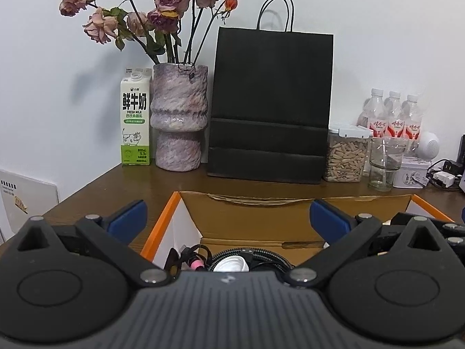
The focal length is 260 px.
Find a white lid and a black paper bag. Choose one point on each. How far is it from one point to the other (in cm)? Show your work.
White lid: at (346, 130), depth ≈ 52.7 cm
Black paper bag: at (271, 90), depth ≈ 53.6 cm
Gap across the image ≈ 18.9 cm
Depth gap = 53.6 − 52.7 = 0.9 cm
Total distance = √(gap across the image² + depth gap²) = √(18.9² + 0.9²) = 18.9 cm
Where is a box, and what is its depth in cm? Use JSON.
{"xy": [410, 166], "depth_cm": 50.9}
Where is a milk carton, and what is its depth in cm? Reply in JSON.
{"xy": [135, 85], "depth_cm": 57.4}
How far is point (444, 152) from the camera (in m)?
0.615
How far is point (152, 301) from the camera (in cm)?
4.8
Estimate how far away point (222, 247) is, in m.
0.302
